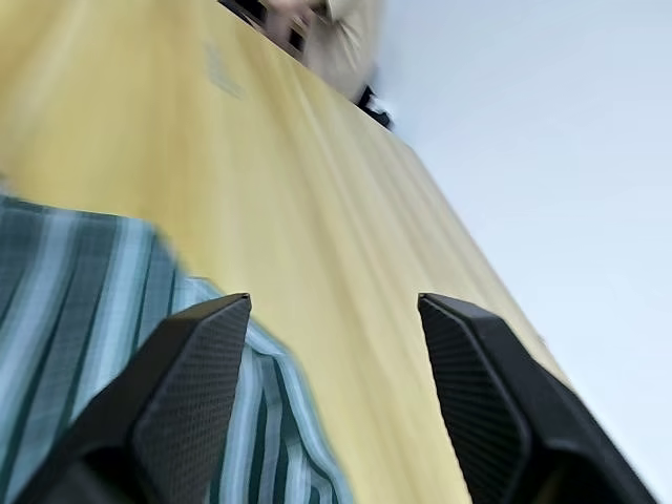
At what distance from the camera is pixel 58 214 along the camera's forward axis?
0.193 m

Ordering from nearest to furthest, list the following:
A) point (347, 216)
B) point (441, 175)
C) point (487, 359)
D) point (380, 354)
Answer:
point (487, 359), point (380, 354), point (347, 216), point (441, 175)

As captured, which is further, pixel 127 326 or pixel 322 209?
pixel 322 209

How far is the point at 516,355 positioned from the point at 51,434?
190 millimetres

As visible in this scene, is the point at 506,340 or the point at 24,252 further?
the point at 24,252

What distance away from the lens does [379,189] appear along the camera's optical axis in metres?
0.596

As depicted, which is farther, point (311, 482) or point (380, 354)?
point (380, 354)

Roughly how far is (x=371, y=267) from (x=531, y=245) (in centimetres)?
49.2

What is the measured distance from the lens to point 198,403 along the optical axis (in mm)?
70

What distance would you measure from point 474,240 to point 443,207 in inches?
4.49

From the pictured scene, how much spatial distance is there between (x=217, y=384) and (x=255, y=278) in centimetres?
20.1

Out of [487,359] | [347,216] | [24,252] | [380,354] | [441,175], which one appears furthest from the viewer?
[441,175]

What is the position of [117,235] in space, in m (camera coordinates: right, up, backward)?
(-0.143, 0.023, -0.209)

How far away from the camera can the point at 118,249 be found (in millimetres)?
204

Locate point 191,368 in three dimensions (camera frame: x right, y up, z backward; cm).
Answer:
(-3.0, -2.0, -6.6)

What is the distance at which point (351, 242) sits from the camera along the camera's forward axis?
1.374 ft

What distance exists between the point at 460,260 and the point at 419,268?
20.9 cm

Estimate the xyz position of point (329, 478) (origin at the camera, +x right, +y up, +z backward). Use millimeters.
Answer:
(-4, -136, -209)

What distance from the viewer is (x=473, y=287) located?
62.8 centimetres

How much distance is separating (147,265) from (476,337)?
21.1cm

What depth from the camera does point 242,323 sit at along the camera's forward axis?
0.315 feet

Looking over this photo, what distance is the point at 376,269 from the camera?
0.418 m

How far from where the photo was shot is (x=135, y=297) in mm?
194
